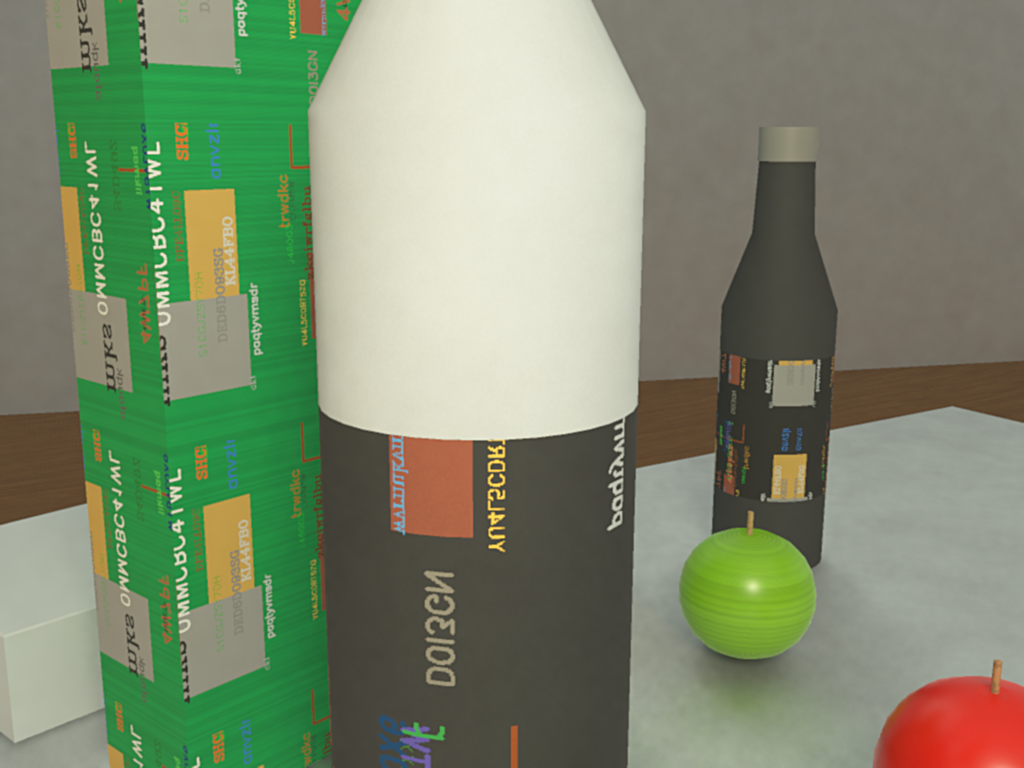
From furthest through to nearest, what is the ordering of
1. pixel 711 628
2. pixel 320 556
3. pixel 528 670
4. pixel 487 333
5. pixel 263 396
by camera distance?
pixel 711 628 > pixel 320 556 > pixel 263 396 > pixel 528 670 > pixel 487 333

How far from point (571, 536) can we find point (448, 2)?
132 mm

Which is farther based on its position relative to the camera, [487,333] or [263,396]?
[263,396]

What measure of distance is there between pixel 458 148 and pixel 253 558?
18.2 cm

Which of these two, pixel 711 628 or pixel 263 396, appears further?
pixel 711 628

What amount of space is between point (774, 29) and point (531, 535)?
4004 mm

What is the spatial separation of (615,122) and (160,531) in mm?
196

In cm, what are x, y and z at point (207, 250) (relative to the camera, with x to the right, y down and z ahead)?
(-9.4, -4.1, 34.4)

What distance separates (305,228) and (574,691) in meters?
0.177

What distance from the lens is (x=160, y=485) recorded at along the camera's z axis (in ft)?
1.149

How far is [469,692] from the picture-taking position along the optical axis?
0.282 metres

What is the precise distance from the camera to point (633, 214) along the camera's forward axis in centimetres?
28.1

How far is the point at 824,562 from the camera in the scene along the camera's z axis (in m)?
0.606

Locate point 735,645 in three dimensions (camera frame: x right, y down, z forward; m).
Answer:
(0.095, 0.112, 0.475)

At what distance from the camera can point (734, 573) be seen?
472 mm

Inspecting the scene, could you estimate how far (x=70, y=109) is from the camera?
34.9 cm

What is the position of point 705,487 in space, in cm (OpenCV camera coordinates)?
(12.8, 6.8, 73.5)

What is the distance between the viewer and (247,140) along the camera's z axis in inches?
13.75

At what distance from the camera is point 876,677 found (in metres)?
0.477

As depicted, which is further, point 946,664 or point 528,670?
point 946,664

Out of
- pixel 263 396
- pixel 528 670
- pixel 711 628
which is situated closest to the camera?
pixel 528 670

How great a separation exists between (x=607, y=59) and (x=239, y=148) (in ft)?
0.434

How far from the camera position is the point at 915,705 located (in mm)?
345
